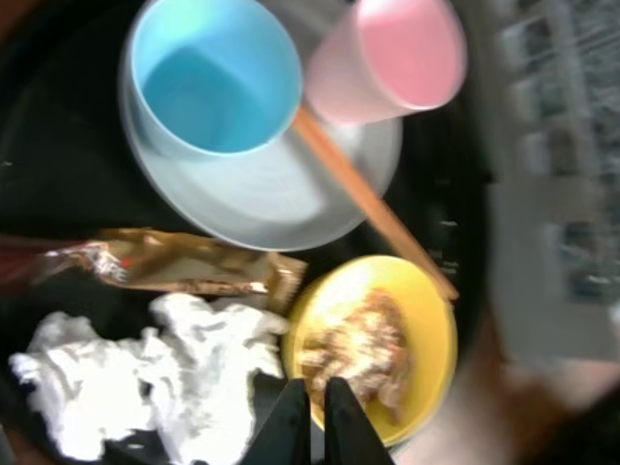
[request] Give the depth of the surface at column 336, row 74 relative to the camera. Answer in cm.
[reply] 27.3 centimeters.
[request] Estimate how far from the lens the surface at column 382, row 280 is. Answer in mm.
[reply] 318 millimeters.
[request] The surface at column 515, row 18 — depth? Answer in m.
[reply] 0.328 meters.
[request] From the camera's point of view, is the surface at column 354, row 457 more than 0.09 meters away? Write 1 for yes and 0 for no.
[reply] 0
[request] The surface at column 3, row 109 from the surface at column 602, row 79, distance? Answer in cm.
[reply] 51.7 centimeters.
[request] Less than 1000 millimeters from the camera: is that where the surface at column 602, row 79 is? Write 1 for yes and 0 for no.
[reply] 1
